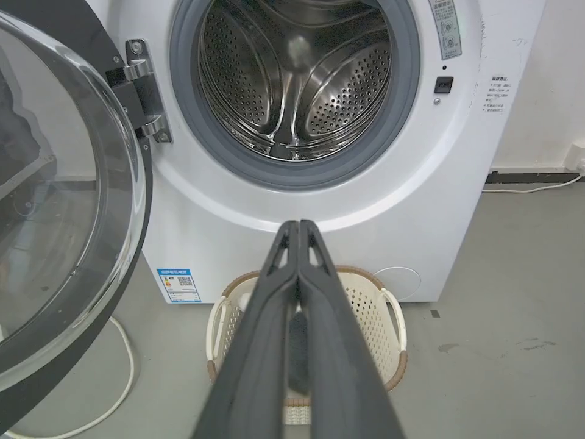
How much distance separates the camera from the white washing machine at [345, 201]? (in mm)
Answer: Somewhere near 509 mm.
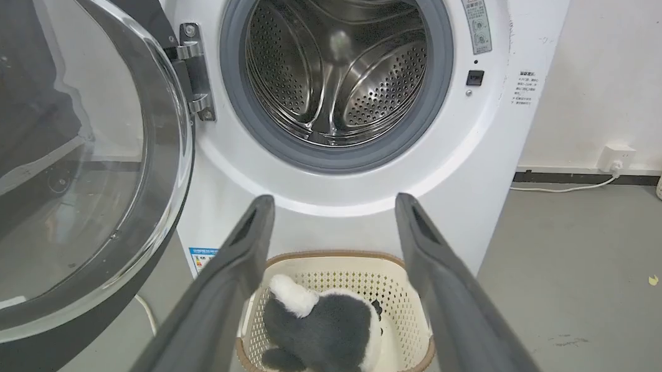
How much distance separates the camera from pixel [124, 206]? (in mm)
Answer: Somewhere near 354 mm.
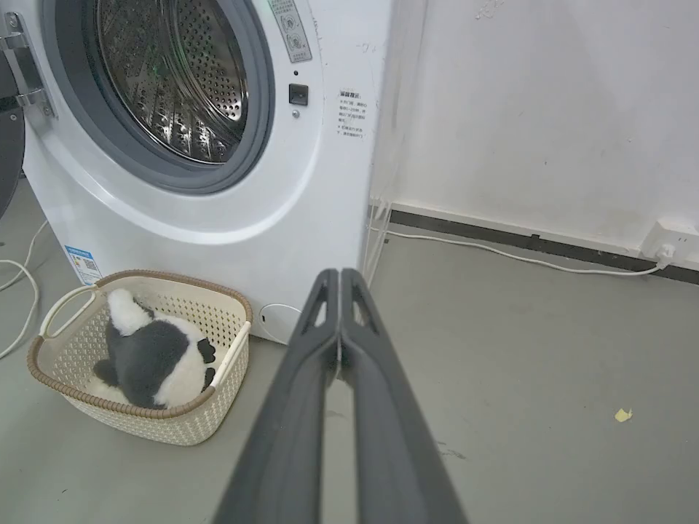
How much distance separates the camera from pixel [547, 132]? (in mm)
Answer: Somewhere near 819 mm.
